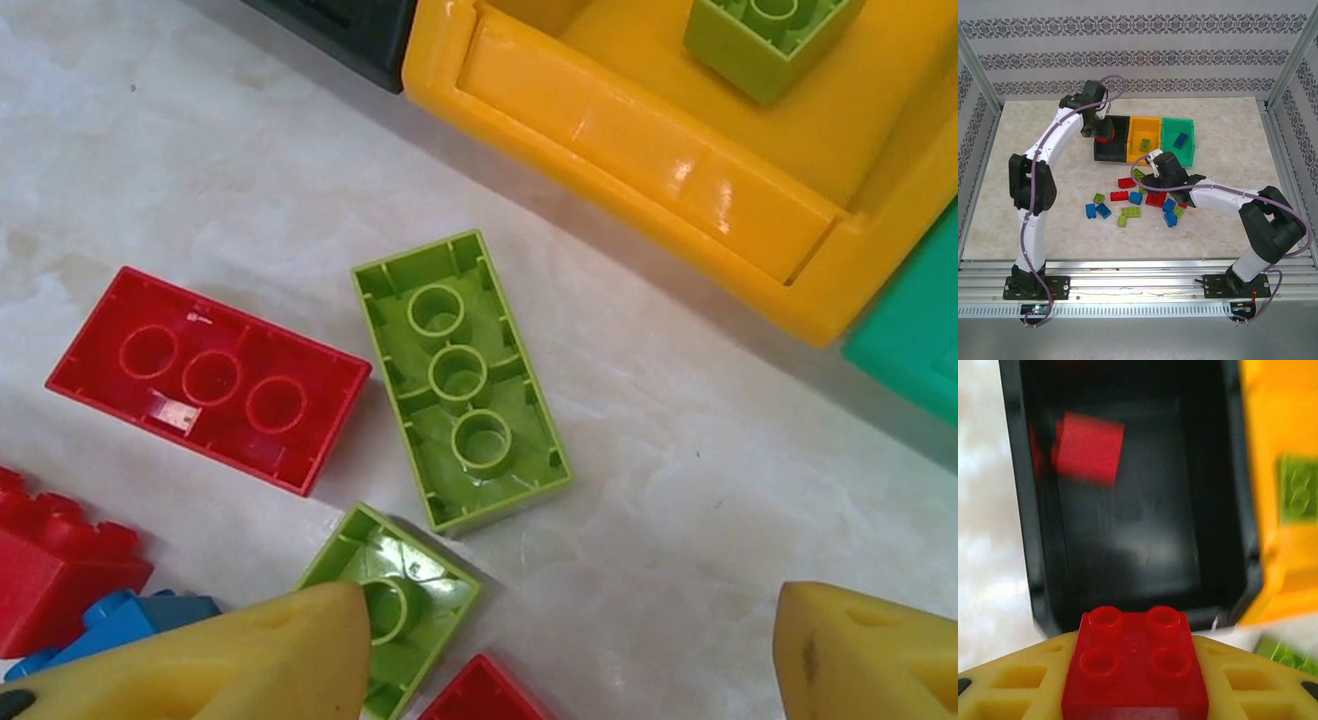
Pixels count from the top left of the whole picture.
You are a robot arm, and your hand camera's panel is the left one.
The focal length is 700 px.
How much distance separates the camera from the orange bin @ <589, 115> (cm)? Approximately 15.7 centimetres
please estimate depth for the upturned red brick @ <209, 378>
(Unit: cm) Approximately 15.7 centimetres
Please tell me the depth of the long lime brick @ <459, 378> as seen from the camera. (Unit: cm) Approximately 16.4 centimetres
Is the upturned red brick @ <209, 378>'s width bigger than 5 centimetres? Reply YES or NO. NO
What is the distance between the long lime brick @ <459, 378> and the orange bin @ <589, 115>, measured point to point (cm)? Approximately 6.7 centimetres
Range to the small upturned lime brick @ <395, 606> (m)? Approximately 0.143 metres
